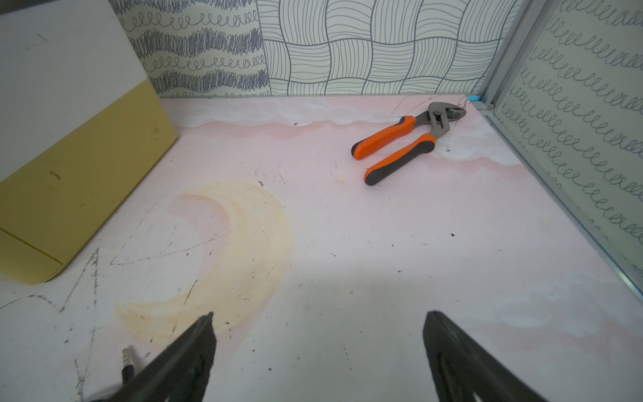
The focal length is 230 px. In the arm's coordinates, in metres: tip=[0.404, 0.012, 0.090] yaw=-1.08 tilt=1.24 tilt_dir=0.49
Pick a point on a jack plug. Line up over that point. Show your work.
Jack plug: at (128, 362)
Where the gripper would land: (319, 363)
Offset right in the image ≈ -0.126 m
Offset up in the image ≈ -0.001 m
Image right, in the arm's axes = (cos(yaw), sin(yaw)) = (cos(-1.08), sin(-1.08)) = (0.471, -0.882)
Image up, in the arm's axes = (-sin(yaw), cos(yaw)) = (0.882, 0.471)
Move = offset right × image right + offset up × image up = -0.126 × (0.471, -0.882) + (-0.001) × (0.882, 0.471) = (-0.060, 0.111) m
Goal = tip + move = (0.404, 0.012) + (-0.060, 0.111) = (0.344, 0.123) m
Length of the move = √((-0.060)² + 0.111²) = 0.126 m
Lined up before moving (within 0.02 m)? 0.126 ≥ 0.02, so no
